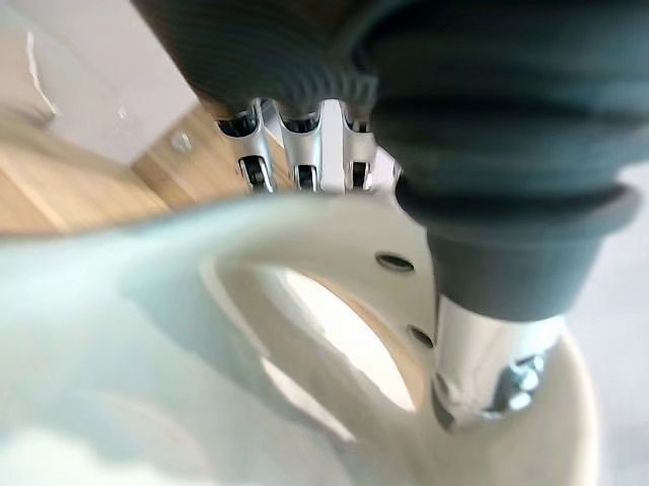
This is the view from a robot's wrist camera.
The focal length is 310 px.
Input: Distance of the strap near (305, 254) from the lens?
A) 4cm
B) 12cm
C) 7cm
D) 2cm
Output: B) 12cm
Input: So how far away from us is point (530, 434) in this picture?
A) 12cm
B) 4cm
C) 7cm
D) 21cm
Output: C) 7cm
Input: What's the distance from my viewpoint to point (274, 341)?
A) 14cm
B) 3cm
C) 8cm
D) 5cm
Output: A) 14cm
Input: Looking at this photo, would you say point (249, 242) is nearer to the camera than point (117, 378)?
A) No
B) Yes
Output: A) No
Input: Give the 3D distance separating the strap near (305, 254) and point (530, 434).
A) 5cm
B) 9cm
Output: B) 9cm
